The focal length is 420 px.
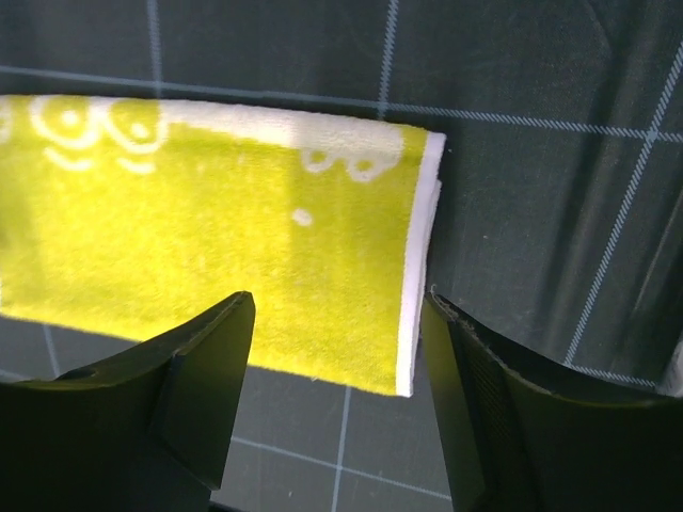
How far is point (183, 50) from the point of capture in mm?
190

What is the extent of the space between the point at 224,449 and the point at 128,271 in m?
0.14

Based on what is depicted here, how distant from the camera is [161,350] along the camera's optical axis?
89 millimetres

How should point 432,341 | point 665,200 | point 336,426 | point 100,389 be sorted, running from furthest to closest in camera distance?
point 336,426
point 665,200
point 432,341
point 100,389

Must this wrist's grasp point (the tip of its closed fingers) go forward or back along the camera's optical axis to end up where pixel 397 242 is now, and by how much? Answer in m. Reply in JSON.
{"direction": "forward", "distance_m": 0.030}

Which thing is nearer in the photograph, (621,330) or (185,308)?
(621,330)

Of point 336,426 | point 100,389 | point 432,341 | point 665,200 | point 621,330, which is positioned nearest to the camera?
point 100,389

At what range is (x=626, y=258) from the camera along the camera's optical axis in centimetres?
17.5

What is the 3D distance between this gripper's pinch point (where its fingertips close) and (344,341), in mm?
58

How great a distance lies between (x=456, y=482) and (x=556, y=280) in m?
0.11

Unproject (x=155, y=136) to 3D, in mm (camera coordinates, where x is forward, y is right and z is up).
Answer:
(191, -86, 55)

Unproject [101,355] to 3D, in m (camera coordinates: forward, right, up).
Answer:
(0.279, -0.163, -0.068)

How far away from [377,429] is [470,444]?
159 mm

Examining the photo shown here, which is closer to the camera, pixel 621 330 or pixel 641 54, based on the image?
pixel 641 54

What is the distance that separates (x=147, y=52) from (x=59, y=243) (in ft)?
0.38

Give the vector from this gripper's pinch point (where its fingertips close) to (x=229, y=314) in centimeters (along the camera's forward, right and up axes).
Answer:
(-3.1, -2.9, 0.1)

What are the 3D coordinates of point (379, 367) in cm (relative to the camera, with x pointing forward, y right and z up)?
(19.9, 1.7, -5.3)

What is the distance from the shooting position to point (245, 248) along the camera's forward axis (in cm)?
20.2

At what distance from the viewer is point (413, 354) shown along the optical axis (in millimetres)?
190

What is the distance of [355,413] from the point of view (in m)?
0.24

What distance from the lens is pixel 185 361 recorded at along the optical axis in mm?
86

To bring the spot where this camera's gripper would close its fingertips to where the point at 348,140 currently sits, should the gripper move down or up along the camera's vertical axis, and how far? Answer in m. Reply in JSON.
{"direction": "up", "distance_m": 0.065}

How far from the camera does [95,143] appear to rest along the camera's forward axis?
0.657ft

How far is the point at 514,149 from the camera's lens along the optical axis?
17.1 centimetres

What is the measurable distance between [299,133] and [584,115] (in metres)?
0.11

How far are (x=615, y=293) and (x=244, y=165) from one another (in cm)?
17.3

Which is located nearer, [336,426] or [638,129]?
[638,129]
